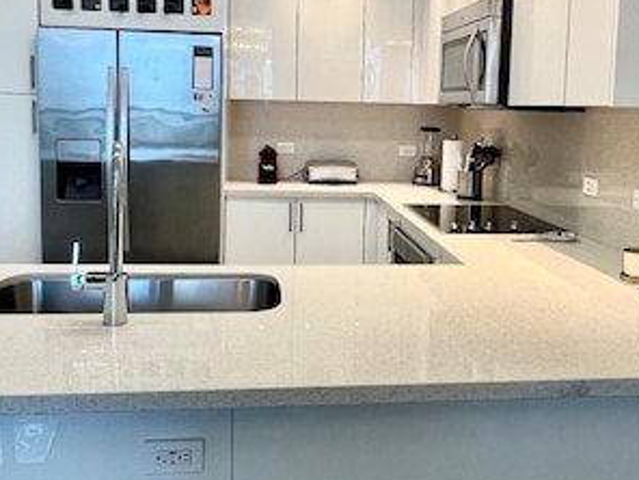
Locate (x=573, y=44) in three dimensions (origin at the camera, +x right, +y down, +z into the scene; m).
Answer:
(0.75, -0.58, 1.97)

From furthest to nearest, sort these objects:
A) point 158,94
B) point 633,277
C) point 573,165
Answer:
point 158,94, point 573,165, point 633,277

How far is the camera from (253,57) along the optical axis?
3.92 m

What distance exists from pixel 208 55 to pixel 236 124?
0.81m

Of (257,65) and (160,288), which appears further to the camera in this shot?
(257,65)

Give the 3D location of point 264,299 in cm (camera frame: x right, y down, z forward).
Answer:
(-15, 16, 196)

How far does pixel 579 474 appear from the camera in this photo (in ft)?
4.72

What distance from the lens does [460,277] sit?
76.5 inches

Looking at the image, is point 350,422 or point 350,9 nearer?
point 350,422

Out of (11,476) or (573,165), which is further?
(573,165)

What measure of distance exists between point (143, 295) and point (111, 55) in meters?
1.89

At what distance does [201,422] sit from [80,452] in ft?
0.75

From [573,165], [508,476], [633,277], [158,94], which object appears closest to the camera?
[508,476]

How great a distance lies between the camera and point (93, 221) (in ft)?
11.9

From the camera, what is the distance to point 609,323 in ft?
5.07

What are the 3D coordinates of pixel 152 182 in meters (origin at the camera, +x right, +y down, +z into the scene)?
(-0.85, -0.30, 3.59)

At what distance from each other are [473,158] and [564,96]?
60.4 inches

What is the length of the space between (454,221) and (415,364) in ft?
5.57

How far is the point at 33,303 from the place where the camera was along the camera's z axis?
195cm

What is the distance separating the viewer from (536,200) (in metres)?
3.12

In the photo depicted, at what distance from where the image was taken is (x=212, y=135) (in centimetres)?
357

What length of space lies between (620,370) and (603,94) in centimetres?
86

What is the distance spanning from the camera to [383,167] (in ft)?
14.5
